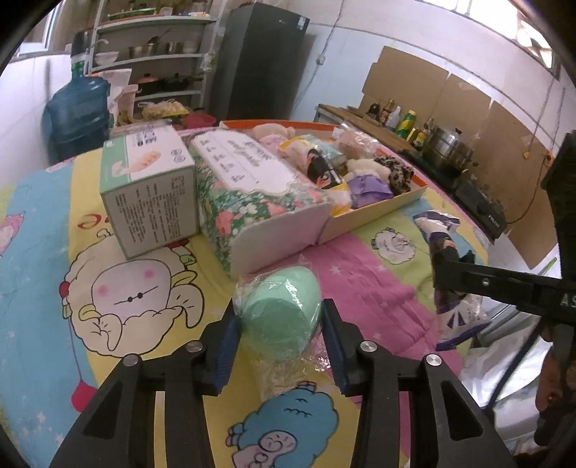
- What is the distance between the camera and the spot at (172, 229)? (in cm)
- 14.8 centimetres
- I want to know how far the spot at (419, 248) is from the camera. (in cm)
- 25.0 centimetres
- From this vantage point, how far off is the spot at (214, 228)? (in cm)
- 13.9 centimetres
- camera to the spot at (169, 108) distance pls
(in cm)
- 103.0 centimetres
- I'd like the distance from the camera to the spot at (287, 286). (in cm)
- 10.9 centimetres
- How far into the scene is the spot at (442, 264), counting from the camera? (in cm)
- 12.4 centimetres
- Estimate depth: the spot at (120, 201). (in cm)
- 10.5 centimetres
